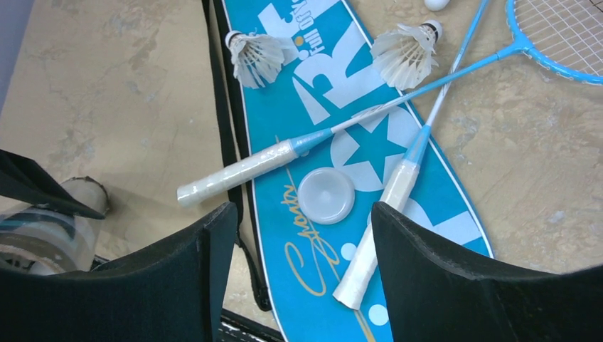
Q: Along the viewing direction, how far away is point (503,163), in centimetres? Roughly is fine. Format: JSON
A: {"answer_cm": 32}
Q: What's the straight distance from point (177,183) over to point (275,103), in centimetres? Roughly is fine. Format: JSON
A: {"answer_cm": 18}
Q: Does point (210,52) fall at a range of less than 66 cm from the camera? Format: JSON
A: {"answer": true}
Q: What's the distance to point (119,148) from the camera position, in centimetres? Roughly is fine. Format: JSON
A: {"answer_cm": 47}
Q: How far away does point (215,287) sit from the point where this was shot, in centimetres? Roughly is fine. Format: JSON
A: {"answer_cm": 11}
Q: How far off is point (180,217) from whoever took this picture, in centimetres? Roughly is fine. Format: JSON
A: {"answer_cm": 42}
